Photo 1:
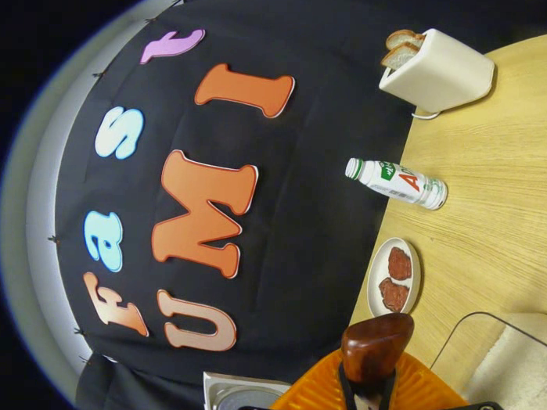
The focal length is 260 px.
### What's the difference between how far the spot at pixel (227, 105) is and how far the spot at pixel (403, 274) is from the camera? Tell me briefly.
My estimate is 27.7 cm.

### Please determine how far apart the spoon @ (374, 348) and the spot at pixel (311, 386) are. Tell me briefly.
Around 3.7 cm.

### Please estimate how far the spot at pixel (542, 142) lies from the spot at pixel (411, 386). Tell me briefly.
Straight line: 33.8 cm.

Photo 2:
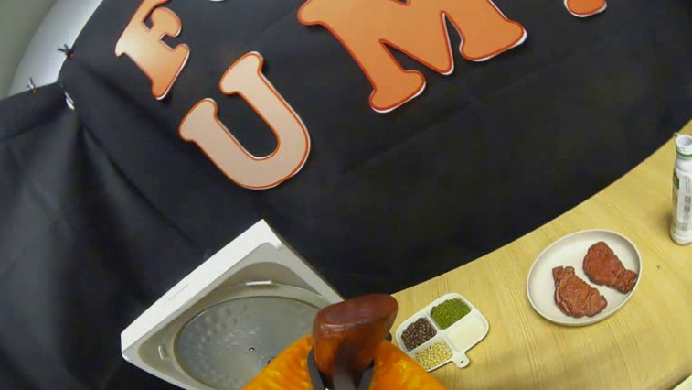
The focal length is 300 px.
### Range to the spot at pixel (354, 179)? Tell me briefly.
66.7 cm from the camera.

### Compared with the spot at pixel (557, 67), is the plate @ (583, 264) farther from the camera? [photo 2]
Nope

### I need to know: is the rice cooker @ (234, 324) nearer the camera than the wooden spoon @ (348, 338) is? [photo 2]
Nope

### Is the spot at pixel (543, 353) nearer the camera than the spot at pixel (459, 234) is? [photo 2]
Yep

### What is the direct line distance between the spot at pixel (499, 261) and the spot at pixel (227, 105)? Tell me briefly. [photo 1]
The distance is about 79.4 cm.

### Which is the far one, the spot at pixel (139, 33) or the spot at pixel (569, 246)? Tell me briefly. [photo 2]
It would be the spot at pixel (139, 33).

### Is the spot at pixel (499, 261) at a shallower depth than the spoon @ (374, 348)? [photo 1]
Nope

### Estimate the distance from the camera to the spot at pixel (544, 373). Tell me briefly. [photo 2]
Looks like 26.3 cm.

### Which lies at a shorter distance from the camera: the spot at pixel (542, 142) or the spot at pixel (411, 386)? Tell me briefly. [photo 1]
The spot at pixel (411, 386) is in front.

